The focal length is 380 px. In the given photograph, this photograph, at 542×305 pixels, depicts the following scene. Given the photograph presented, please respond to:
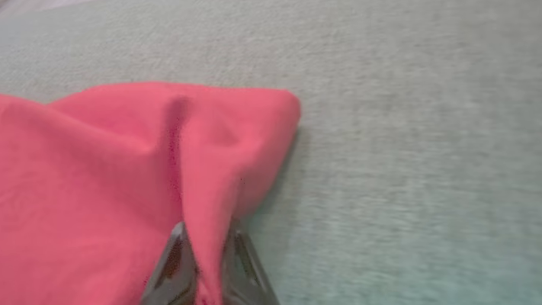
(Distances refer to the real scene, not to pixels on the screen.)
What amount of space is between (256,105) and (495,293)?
7.6cm

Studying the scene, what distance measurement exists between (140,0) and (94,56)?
0.08 meters

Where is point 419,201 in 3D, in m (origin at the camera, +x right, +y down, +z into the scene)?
(0.038, 0.013, 0.106)

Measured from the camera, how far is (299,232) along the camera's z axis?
0.10 meters

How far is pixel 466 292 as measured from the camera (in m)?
0.09

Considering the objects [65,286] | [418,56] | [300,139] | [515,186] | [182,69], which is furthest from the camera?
[182,69]

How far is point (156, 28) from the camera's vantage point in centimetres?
21.6

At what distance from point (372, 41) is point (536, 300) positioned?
109 millimetres

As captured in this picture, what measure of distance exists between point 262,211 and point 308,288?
2.7cm

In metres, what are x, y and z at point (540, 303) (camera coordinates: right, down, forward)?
(0.056, 0.032, 0.084)

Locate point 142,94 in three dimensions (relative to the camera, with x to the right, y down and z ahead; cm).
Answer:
(-3.8, -1.7, 11.0)

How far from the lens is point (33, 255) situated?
8.5 centimetres

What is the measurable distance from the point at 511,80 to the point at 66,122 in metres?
0.14

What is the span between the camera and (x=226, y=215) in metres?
0.09

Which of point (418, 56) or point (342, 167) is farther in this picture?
point (418, 56)

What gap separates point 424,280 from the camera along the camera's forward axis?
9.1 cm

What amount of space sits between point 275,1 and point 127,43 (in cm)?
8.3

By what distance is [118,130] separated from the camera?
0.11 metres

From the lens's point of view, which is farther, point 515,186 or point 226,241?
point 515,186

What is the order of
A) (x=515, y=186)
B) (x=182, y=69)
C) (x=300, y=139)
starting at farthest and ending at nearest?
(x=182, y=69)
(x=300, y=139)
(x=515, y=186)

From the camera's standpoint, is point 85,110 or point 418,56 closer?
point 85,110

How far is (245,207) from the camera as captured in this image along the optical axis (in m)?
0.10

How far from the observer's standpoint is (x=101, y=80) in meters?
0.18
